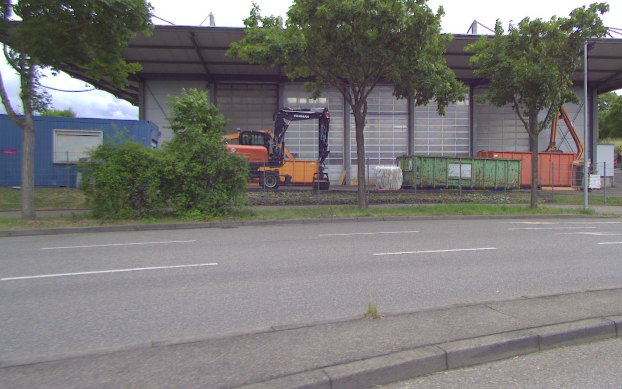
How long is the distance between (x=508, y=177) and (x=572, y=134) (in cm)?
1229

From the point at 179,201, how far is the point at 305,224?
13.8 ft

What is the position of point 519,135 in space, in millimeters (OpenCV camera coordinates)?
(16714, -4548, 34043)

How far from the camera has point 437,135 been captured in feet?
111

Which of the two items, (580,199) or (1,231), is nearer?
(1,231)

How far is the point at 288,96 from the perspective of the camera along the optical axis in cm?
3323

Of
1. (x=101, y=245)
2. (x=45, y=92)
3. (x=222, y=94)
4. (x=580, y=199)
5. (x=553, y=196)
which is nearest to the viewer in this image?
(x=101, y=245)

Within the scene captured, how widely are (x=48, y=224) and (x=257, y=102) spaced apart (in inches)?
869

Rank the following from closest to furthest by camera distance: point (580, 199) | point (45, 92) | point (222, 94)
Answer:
point (45, 92), point (580, 199), point (222, 94)

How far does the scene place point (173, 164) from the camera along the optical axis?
14068 mm

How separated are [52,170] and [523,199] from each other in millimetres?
22510

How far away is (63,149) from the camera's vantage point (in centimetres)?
1721

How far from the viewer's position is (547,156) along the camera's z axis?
101ft

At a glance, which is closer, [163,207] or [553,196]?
[163,207]

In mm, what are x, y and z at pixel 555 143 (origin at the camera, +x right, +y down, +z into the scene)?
(19728, -3979, 34059)

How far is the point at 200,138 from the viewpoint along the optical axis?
1440 centimetres

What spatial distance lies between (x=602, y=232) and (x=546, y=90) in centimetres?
860

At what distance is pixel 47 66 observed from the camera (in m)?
14.8

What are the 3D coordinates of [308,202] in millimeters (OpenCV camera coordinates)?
(-91, 345, 19250)

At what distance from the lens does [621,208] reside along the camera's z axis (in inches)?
736

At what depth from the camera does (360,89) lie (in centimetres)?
1607

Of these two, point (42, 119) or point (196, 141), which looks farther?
point (42, 119)

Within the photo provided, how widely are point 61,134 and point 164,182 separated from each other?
8.17 m
